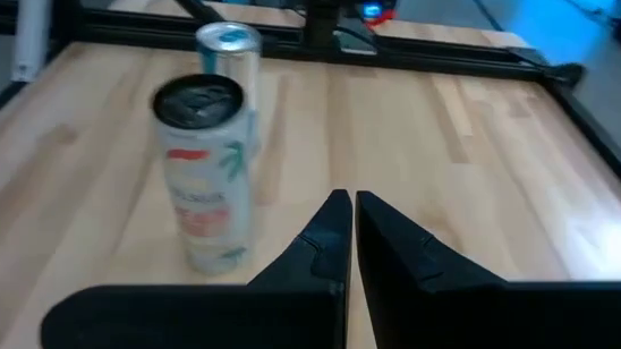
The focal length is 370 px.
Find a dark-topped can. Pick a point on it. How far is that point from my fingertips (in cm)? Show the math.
Where the fingertips would meet: pixel (361, 209), depth ≈ 10.9 cm
Dark-topped can: pixel (200, 109), depth ≈ 21.1 cm
Forward = object depth - fingertip depth = 21.1 - 10.9 = 10.2 cm
Right of the fingertips ≈ -8.3 cm
Down from the fingertips ≈ -4.0 cm
Straight-line distance = √(forward² + right² + down²) = √(10.2² + (-8.3)² + (-4.0)²) = 13.7 cm
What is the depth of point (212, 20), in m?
0.52
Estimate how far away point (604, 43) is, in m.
2.94
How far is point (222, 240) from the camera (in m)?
0.27
